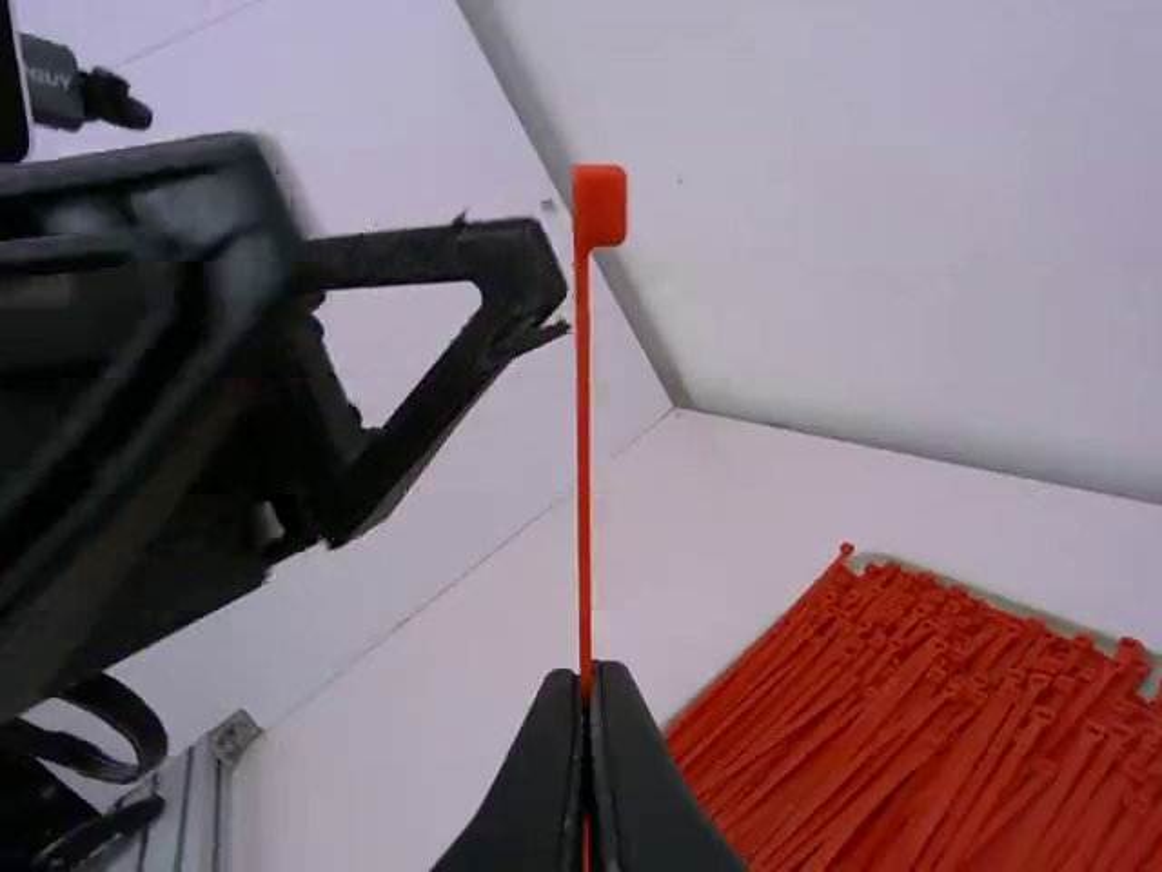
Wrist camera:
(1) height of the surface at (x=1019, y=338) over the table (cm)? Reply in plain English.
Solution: Its height is 10.4 centimeters.
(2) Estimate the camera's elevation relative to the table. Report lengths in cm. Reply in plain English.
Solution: It's 37.2 centimeters up.
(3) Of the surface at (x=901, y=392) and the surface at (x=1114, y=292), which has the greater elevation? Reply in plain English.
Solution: The surface at (x=1114, y=292) is higher.
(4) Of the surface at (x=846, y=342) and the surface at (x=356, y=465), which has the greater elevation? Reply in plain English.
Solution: The surface at (x=356, y=465) is higher.
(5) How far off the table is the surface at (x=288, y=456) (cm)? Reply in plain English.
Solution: It's 34.3 centimeters up.
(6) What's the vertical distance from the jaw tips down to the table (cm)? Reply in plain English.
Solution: The tips are 30.9 centimeters up.
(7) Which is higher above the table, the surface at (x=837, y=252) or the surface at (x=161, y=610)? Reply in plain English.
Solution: It's the surface at (x=161, y=610).
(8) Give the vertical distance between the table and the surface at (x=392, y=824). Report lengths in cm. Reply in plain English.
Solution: It's 0.0 centimeters up.
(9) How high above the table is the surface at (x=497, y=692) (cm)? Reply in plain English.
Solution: Its height is 0.0 centimeters.
